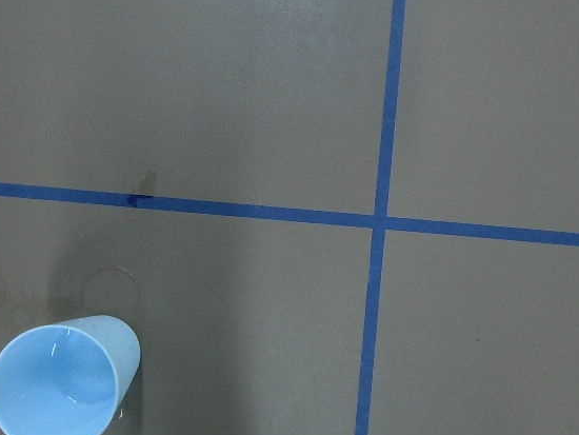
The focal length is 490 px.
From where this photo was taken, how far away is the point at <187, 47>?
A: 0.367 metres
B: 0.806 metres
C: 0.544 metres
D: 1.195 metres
A

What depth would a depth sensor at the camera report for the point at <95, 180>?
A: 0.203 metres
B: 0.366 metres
B

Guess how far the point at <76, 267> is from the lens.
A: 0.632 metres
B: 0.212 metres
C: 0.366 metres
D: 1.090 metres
C

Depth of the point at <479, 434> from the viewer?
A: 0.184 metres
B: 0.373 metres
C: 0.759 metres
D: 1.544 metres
B

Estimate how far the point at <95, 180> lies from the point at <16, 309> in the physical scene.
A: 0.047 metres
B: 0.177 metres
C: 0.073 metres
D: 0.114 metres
D

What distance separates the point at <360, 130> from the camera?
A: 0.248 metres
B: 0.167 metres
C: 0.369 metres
C

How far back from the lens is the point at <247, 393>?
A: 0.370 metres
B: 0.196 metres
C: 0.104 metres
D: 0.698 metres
A

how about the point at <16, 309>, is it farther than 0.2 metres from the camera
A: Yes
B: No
A

